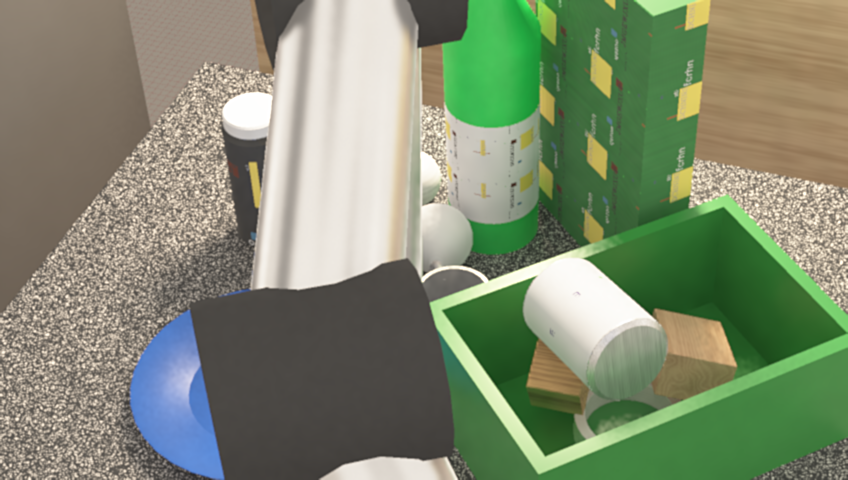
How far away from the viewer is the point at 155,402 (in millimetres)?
1349

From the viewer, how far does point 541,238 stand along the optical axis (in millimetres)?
1507

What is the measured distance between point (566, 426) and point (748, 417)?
0.563ft

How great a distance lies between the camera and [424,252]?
143.5 centimetres

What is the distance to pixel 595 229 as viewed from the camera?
145.1 centimetres

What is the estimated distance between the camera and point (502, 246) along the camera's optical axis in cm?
148.6

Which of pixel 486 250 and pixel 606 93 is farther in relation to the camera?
pixel 486 250

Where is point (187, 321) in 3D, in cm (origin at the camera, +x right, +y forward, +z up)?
(-21.8, 141.8, -7.5)

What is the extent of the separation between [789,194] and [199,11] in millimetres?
2228

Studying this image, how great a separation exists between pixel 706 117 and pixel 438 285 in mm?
503

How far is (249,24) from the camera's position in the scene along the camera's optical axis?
348.4 centimetres

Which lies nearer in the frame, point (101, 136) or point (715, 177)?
point (715, 177)

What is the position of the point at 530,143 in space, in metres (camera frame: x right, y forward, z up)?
(0.098, 1.421, 0.089)

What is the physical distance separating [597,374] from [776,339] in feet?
0.76

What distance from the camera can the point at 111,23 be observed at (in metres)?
1.73

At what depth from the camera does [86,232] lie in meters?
1.54

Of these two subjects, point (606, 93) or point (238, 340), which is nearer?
point (238, 340)
